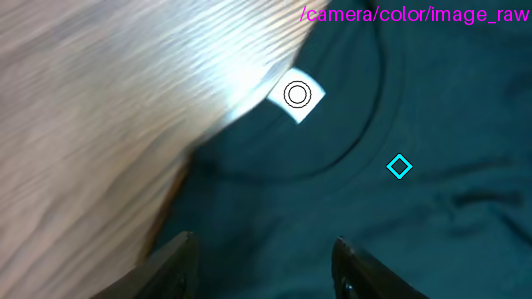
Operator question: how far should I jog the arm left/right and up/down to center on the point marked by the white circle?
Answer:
24 mm right, 18 mm up
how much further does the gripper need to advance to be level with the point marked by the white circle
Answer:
139 mm
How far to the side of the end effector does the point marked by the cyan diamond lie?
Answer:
119 mm right
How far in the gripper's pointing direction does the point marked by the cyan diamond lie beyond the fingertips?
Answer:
139 mm
